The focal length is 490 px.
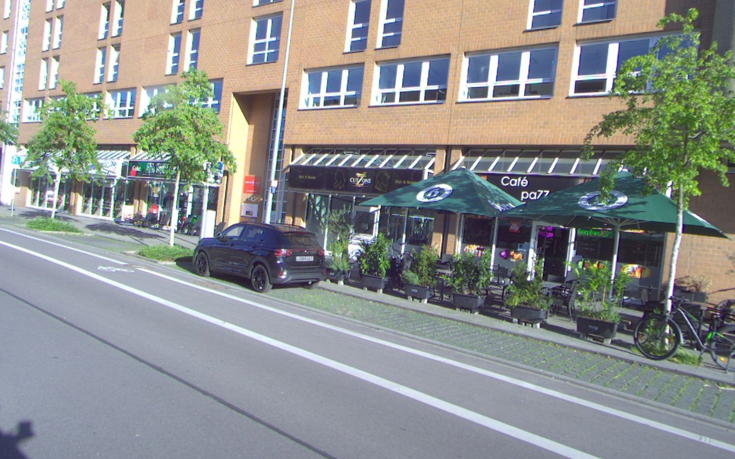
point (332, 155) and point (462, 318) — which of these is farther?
point (332, 155)

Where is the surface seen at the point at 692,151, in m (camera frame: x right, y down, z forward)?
(5.92, -1.36, 8.81)

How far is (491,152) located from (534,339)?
33.2 feet

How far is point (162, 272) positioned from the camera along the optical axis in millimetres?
13426

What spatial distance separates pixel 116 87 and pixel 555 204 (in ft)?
95.9

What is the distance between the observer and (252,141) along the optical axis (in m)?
25.6

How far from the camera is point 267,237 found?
11576 mm

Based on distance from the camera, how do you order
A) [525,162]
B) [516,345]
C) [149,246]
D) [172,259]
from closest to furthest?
1. [516,345]
2. [172,259]
3. [525,162]
4. [149,246]

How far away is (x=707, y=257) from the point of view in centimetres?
1387

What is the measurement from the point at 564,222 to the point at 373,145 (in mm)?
8980

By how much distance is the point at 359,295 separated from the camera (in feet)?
39.7

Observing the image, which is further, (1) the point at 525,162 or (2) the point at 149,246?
(2) the point at 149,246

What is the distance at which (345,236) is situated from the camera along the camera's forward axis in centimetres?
1424

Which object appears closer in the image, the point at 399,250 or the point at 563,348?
the point at 563,348

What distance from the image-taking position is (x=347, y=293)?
40.0ft

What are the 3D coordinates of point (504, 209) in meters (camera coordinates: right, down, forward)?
(3.42, -0.47, 12.06)

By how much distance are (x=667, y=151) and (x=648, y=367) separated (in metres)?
4.01

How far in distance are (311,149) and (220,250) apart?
420 inches

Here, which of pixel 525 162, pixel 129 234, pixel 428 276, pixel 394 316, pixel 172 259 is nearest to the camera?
pixel 394 316

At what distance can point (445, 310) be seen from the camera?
36.4 ft

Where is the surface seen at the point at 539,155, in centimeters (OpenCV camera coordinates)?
(583, -240, 1649)

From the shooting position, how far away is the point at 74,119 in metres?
21.0

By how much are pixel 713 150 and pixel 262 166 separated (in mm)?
20509
